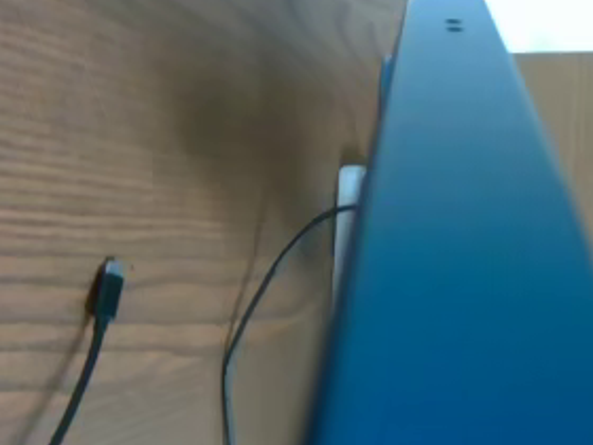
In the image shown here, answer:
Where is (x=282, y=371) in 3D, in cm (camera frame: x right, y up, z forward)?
(-0.9, -11.8, 55.6)

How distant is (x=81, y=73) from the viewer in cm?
35.6

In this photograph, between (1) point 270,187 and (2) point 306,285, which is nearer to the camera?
(1) point 270,187

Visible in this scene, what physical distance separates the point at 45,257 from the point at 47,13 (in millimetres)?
110

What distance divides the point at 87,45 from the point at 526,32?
692 mm

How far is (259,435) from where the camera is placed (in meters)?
0.53

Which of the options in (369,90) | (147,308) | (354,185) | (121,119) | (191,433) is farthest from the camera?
(369,90)

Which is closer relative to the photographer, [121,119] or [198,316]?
[121,119]

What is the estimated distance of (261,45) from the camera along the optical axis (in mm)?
502

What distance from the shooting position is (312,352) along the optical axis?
0.60 metres

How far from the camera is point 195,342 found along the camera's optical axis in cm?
45.0

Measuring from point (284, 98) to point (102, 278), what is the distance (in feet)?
0.74

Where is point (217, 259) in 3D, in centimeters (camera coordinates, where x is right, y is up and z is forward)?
(-4.9, -2.4, 46.6)

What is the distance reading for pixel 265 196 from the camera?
1.700 ft

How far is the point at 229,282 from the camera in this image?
48.0 centimetres

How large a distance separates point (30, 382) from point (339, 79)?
0.38 m

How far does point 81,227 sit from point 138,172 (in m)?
0.05

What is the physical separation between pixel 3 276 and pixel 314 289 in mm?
314

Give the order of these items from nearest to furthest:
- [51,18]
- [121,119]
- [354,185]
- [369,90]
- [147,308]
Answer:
[51,18], [121,119], [147,308], [354,185], [369,90]

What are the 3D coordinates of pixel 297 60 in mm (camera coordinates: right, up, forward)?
(3, 127, 553)

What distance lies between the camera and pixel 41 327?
34.3cm

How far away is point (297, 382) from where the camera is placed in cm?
58.0

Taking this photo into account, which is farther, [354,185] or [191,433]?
[354,185]
